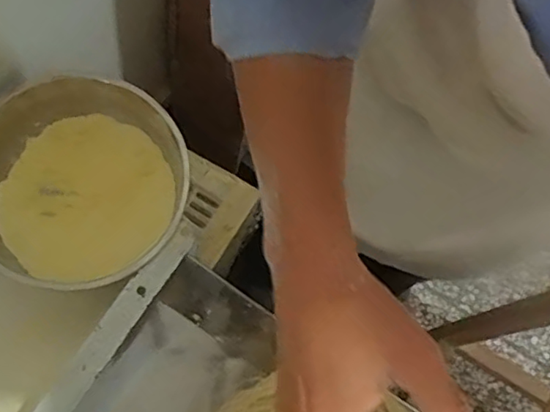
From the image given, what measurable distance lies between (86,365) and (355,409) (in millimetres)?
353

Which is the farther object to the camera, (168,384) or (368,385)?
(168,384)

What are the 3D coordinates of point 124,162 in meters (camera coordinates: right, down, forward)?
(-0.193, -0.056, 0.710)

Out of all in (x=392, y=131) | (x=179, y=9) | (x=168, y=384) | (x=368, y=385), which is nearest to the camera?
(x=368, y=385)

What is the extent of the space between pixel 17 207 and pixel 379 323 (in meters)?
0.51

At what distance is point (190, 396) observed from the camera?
59.6 cm

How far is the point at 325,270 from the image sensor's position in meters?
0.28

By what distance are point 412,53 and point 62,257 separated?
42.9 cm

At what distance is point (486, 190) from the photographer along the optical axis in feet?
2.19

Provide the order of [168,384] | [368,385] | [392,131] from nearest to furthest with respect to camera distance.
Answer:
[368,385] → [168,384] → [392,131]

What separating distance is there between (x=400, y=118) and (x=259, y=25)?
364 millimetres

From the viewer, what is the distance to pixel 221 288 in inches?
23.26

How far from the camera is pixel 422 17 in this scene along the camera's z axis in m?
0.55

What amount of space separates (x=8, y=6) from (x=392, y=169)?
1.491 ft

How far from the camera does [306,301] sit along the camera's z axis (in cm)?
27.5

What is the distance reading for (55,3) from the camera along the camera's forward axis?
66.4 cm

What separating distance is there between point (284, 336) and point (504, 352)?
115.2 centimetres

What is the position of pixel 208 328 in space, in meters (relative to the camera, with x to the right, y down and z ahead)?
(-0.073, 0.132, 0.603)

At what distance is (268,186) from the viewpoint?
31.2cm

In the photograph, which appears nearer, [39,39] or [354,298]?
[354,298]

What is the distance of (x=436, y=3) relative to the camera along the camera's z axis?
0.55 m

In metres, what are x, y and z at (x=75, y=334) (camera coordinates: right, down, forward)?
(-0.223, 0.143, 0.605)

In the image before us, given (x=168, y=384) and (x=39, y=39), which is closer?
(x=168, y=384)
